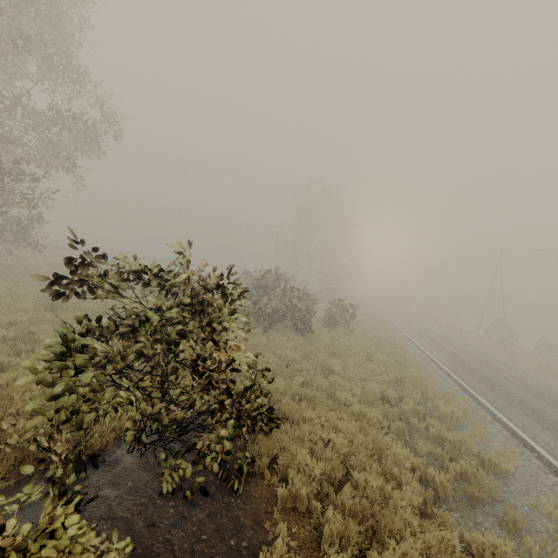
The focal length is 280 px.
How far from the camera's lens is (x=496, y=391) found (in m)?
12.4

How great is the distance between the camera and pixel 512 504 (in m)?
5.52

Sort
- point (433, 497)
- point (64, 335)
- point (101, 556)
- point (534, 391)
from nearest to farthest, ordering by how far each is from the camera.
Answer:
point (101, 556)
point (64, 335)
point (433, 497)
point (534, 391)

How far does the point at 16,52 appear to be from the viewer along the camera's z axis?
9.91 meters

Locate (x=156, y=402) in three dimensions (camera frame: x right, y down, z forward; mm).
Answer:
(-2717, 2736, 6188)

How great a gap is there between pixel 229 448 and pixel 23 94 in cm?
1798

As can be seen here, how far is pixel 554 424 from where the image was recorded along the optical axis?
972 centimetres

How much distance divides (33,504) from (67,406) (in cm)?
228

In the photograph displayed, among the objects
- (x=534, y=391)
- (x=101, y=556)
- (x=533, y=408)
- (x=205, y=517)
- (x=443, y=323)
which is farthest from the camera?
(x=443, y=323)

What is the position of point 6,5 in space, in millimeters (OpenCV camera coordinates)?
(-9468, -9498, 9695)

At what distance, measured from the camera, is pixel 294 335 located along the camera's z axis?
15391mm

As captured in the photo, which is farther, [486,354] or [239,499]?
[486,354]

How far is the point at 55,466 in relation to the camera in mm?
3189

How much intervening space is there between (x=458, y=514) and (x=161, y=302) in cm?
631

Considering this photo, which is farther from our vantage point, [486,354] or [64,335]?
[486,354]

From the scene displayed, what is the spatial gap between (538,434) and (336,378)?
6339 mm

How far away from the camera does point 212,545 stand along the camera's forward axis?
12.4ft

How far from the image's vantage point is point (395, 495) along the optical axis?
4.64 m

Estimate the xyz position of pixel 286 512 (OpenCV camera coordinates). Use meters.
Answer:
(0.12, 3.76, 4.50)

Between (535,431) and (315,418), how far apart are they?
7698 mm

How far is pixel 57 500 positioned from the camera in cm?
347

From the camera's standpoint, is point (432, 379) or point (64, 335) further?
point (432, 379)
